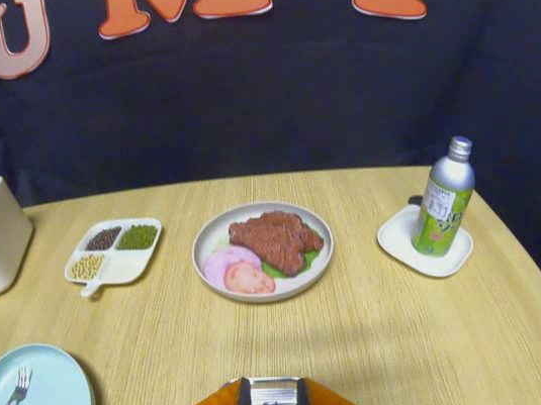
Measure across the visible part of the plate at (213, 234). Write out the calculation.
Real size ≈ 20.9 cm
Opposite edges: (191, 251), (332, 251)
Size in pixels = 332 - 191 = 141 px
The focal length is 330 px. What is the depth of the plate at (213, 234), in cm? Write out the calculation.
Distance from the camera = focal length * real size / size in pixels = 330 * 20.9 / 141 = 48.9 cm
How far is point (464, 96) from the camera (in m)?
0.565
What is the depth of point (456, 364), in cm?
32.4
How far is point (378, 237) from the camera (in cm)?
48.7
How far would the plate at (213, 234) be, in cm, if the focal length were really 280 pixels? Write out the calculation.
Distance from the camera = focal length * real size / size in pixels = 280 * 20.9 / 141 = 41.5 cm
